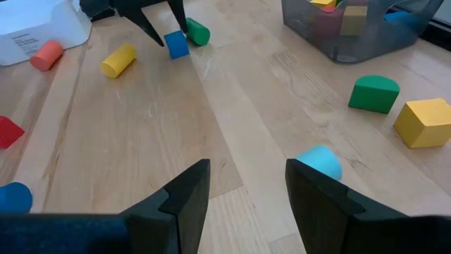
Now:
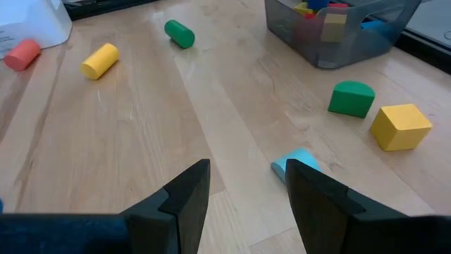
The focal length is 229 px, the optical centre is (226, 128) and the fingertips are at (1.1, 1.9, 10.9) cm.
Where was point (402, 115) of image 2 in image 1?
[430, 110]
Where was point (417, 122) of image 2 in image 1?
[447, 117]
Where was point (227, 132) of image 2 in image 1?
[244, 129]
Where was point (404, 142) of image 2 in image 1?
[432, 138]
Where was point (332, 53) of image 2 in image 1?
[353, 46]
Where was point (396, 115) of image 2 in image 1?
[423, 110]
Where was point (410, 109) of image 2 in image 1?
[439, 103]
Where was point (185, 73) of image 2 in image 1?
[201, 70]
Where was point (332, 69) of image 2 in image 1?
[353, 63]
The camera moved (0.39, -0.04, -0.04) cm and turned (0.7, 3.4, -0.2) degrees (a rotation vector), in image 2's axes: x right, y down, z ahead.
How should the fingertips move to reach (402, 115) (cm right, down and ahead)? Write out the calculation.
Same point in image 1: (430, 110)
Lens distortion: small
With the camera's turn undone = (430, 110) rotated by (-0.7, -3.4, 0.2) degrees = (407, 114)
Parallax in x = 407 − 402 = 5 px, too small to triangulate
Depth by eye ≈ 20.1 cm
Right of the camera ≈ 15.7 cm
Down from the camera ≈ -1.2 cm
From the fingertips = (right, down, depth) − fingertips = (15.7, -1.2, 20.1) − (1.1, 1.9, 10.9) = (14.6, -3.1, 9.2) cm
Is that point where the fingertips would close? no
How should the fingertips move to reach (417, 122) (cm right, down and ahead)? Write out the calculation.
Same point in image 1: (447, 117)
Lens distortion: small
With the camera's turn undone = (447, 117) rotated by (-0.7, -3.4, 0.2) degrees = (422, 121)
Parallax in x = 422 − 417 = 5 px, too small to triangulate
Depth by eye ≈ 19.4 cm
Right of the camera ≈ 16.4 cm
Down from the camera ≈ -0.5 cm
From the fingertips = (right, down, depth) − fingertips = (16.4, -0.5, 19.4) − (1.1, 1.9, 10.9) = (15.3, -2.4, 8.5) cm
Is that point where the fingertips would close? no
